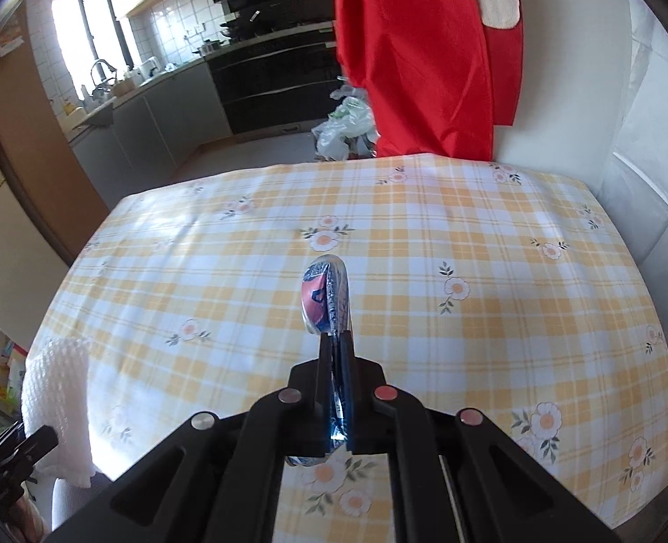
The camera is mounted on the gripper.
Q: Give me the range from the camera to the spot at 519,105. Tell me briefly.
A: Roughly 33.1 centimeters from the viewpoint.
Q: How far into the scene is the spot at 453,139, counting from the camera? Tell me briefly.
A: About 41.2 centimeters from the camera.
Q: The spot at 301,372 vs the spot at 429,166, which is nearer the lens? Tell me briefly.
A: Pretty sure it's the spot at 301,372.
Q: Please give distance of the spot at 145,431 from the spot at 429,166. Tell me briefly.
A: Estimated: 57.8 centimeters.
